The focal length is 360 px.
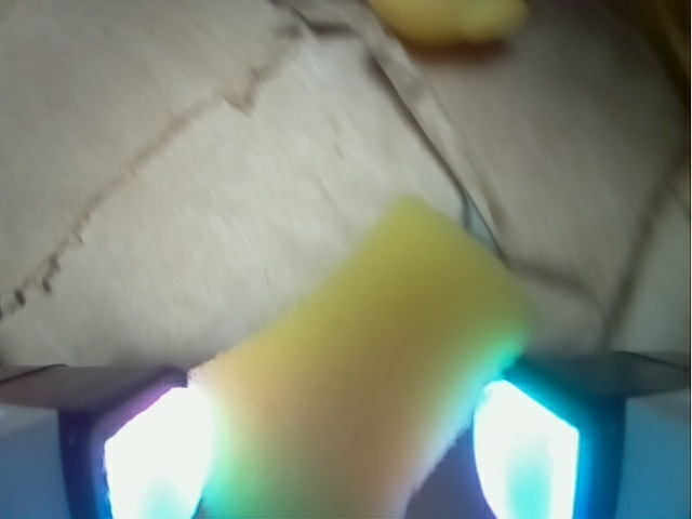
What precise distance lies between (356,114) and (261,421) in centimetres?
6.5

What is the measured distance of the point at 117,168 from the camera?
0.072 meters

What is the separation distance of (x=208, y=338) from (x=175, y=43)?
0.206 feet

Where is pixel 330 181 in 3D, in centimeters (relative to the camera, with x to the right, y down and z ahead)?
(0.0, -1.7, 7.2)

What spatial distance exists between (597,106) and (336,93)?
56 millimetres

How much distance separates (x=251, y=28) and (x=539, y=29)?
0.202 feet

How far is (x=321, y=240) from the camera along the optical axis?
0.236 ft

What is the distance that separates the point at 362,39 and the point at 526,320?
67mm

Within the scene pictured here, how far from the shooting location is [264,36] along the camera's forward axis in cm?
7.2

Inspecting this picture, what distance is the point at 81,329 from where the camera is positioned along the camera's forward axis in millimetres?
72

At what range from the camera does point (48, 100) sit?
7.3cm

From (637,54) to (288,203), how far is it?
0.282ft

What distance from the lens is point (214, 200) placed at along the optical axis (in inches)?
2.84

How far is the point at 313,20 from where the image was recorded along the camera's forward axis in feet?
0.237

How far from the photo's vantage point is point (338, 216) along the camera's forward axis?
0.236ft

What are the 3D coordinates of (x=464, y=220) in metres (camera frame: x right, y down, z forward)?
(0.027, -0.009, 0.071)

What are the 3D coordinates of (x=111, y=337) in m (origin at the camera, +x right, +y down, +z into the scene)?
(-0.045, 0.015, 0.072)

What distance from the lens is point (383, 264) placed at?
71mm
